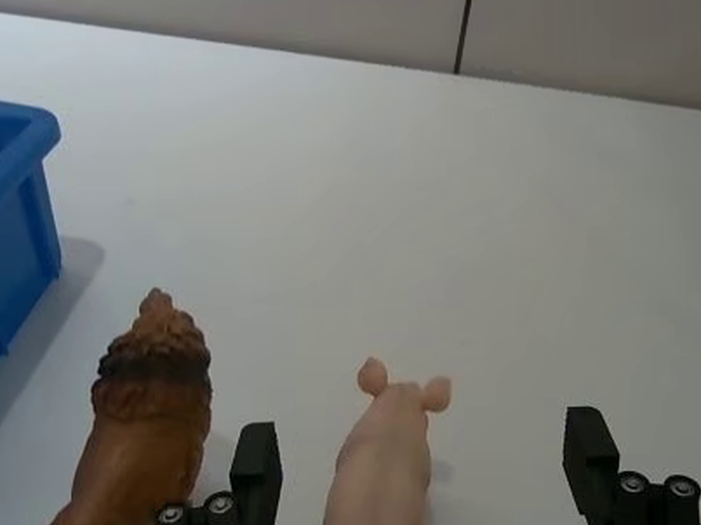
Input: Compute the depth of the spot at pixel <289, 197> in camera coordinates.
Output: 0.384 m
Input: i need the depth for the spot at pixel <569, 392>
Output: 0.284 m
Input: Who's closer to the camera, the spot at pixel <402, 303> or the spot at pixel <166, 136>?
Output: the spot at pixel <402, 303>
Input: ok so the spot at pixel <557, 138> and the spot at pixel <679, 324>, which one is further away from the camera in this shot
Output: the spot at pixel <557, 138>
